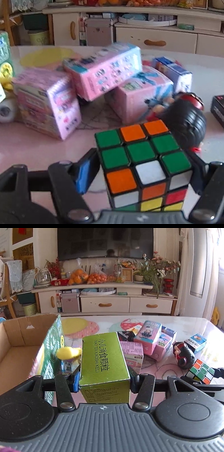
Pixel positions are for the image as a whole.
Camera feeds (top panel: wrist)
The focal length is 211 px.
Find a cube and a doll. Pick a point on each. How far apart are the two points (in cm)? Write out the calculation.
Cube: pixel (146, 159), depth ~ 10.6 cm
Doll: pixel (185, 117), depth ~ 20.2 cm
Gap in the image plane ~ 4.3 cm
Depth gap = 20.2 - 10.6 = 9.6 cm
Distance = sqrt(gap in the image plane**2 + depth gap**2) = sqrt(4.3**2 + 9.6**2) = 10.5 cm
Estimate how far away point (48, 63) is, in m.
0.43
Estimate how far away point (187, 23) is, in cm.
122.8
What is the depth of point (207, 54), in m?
1.25
